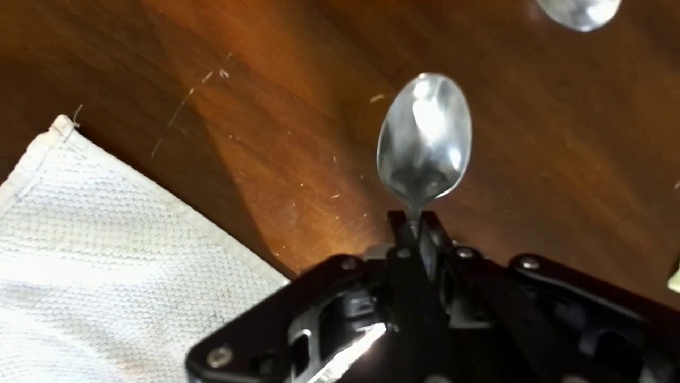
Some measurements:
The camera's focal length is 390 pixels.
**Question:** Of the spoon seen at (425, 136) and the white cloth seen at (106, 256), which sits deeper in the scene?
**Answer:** the white cloth

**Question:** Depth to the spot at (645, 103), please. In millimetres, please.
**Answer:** 191 mm

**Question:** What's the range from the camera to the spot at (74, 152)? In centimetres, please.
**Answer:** 20.5 cm

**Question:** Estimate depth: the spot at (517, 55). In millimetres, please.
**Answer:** 183 mm

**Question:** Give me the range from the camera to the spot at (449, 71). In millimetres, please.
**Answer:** 188 mm

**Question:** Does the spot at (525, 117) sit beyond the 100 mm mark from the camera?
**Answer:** yes

